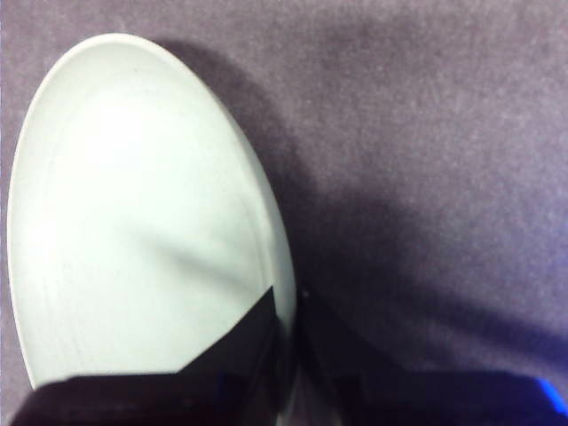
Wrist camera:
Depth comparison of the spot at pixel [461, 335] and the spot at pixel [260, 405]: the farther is the spot at pixel [461, 335].
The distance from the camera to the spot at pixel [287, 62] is 5.8 inches.
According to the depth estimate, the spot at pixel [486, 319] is 4.6 inches from the camera.
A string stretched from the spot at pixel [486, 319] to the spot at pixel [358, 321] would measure 1.6 inches.
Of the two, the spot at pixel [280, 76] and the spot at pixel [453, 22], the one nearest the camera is the spot at pixel [453, 22].
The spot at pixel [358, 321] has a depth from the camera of 5.4 inches.
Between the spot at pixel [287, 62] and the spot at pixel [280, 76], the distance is 0.2 inches.
